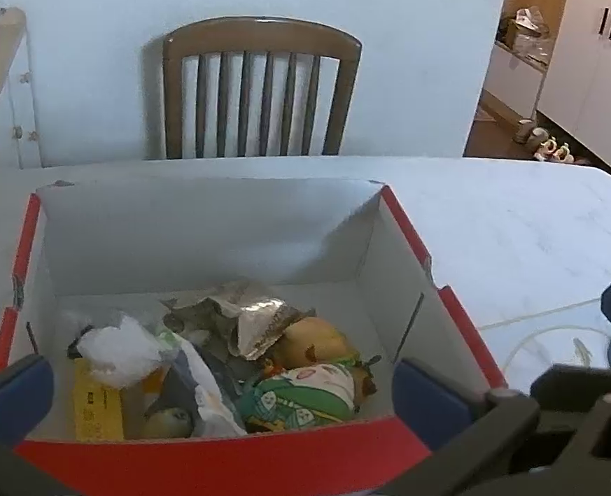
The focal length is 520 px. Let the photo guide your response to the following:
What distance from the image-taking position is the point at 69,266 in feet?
1.28

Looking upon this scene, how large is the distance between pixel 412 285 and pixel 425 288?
0.067 feet

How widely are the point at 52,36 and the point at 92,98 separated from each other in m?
0.19

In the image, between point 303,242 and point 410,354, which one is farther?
point 303,242

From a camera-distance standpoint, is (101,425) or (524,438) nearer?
(524,438)

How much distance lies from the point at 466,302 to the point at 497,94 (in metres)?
2.86

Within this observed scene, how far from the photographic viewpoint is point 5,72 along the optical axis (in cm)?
71.4

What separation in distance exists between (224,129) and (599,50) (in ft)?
6.81

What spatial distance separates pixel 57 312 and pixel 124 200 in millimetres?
115

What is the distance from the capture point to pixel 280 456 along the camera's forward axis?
0.24 m

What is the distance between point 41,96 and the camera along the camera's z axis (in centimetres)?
106.7

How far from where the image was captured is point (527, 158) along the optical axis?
2.55 m

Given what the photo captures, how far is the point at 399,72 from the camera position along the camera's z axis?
4.511 feet

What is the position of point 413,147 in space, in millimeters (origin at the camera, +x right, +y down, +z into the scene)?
(336, -303, 1555)

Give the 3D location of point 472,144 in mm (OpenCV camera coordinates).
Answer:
(876, -527, 2587)

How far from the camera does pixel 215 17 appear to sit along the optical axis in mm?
1107

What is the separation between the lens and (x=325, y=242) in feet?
1.46

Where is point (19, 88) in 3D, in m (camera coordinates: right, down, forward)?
(-0.533, -0.306, 0.850)

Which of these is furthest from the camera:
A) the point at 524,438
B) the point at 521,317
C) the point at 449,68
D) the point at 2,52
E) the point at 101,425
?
the point at 449,68

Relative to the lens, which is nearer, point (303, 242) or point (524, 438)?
point (524, 438)

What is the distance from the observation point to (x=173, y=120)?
1.09 metres

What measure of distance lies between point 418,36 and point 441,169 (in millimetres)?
797

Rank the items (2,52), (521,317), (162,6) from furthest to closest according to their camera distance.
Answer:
(162,6), (2,52), (521,317)
